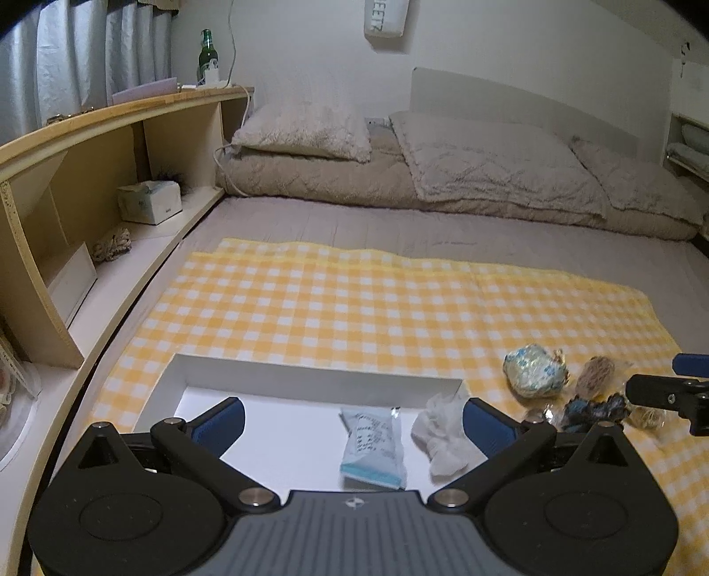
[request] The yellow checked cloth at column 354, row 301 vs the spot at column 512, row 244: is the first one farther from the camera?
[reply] no
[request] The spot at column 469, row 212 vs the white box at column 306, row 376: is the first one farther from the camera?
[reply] yes
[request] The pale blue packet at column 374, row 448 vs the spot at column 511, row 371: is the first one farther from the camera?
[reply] no
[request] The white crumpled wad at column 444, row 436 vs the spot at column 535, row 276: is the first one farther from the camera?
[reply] no
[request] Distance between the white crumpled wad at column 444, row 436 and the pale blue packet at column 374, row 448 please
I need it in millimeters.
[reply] 67 mm or so.
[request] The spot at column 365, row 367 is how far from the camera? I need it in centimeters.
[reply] Estimated at 40.2 cm.
